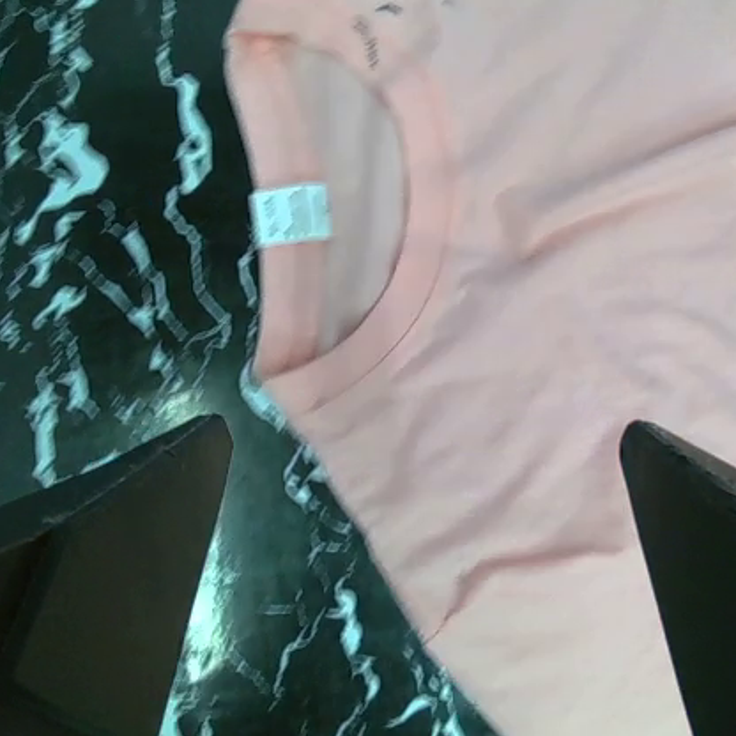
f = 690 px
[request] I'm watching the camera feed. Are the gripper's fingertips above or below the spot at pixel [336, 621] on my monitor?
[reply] above
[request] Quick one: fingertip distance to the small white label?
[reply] 7.8 inches
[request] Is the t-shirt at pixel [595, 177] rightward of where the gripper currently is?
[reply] yes
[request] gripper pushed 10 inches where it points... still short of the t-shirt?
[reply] no
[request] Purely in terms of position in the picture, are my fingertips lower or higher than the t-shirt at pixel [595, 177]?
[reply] lower
